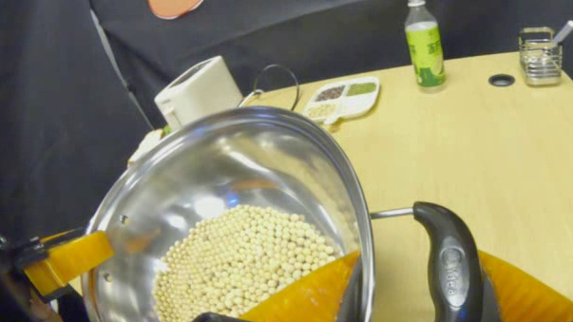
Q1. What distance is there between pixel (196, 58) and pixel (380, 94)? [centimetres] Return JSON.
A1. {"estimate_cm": 72.6}

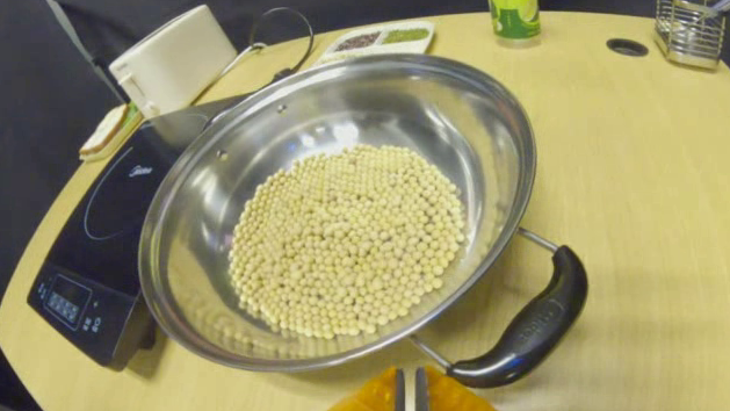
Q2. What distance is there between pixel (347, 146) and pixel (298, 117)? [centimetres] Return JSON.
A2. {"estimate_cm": 5.6}

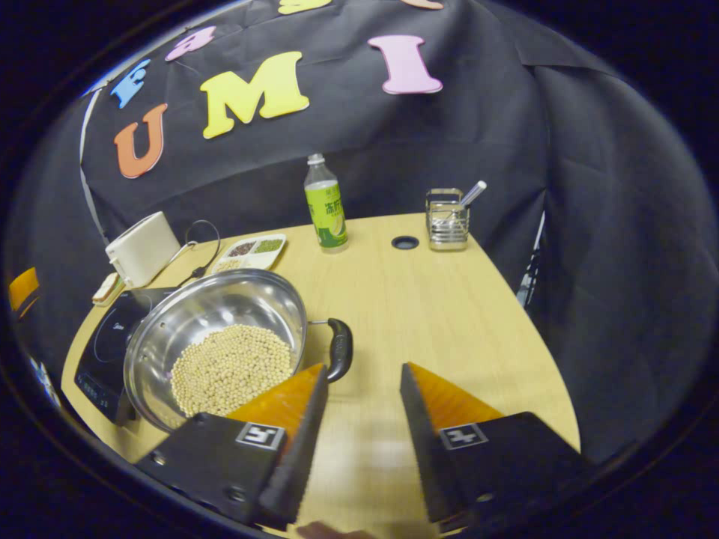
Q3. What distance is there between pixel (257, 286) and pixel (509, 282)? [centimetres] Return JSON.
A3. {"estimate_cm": 91.7}

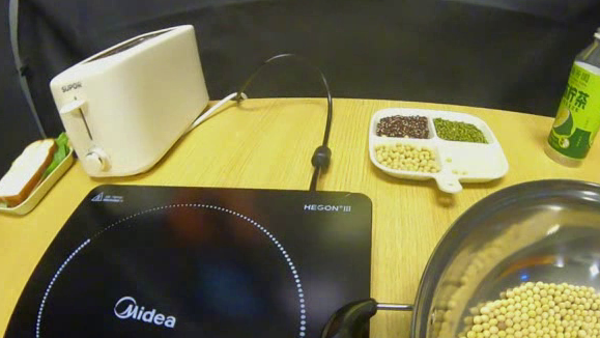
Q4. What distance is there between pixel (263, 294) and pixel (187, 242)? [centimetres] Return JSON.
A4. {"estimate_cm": 7.7}

